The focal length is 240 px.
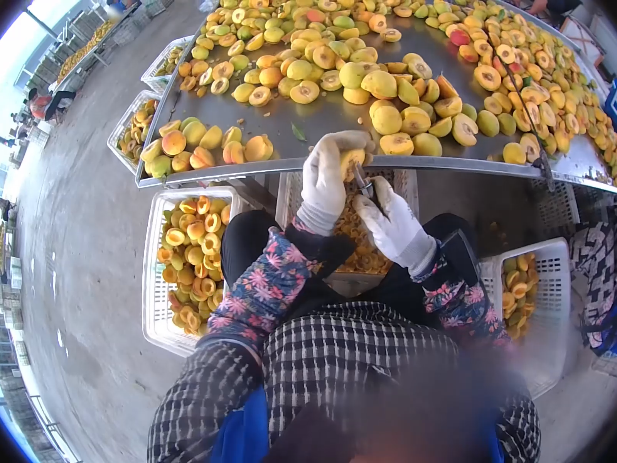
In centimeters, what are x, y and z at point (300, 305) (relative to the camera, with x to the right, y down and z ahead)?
(-1.5, 14.3, 44.5)

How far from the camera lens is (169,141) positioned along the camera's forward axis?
446mm

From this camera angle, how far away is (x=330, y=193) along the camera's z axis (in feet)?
0.902

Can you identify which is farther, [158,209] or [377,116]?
[158,209]

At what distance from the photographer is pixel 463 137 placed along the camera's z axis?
0.386 meters

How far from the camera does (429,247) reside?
27.4cm

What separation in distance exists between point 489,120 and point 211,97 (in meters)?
0.745

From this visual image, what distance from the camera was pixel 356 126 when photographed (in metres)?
0.506

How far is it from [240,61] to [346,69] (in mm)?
359

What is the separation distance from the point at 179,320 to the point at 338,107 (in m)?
0.866

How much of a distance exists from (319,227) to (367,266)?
48.5 centimetres

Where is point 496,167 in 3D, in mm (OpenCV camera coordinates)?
(384, -129, 360)

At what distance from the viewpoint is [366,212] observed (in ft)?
0.949

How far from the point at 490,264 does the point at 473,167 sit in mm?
331

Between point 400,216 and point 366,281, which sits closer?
point 400,216

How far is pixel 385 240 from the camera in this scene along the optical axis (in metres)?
0.276

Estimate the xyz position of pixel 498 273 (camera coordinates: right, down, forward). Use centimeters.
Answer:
(49.3, 11.2, 46.6)

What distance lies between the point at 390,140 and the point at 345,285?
537 millimetres

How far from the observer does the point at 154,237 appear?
2.300 feet

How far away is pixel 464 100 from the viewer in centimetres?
43.8

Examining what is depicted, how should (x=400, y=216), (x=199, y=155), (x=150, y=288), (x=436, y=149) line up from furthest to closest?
(x=150, y=288) → (x=199, y=155) → (x=436, y=149) → (x=400, y=216)

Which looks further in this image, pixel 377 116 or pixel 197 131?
pixel 197 131

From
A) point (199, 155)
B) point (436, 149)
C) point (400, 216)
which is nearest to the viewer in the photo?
point (400, 216)
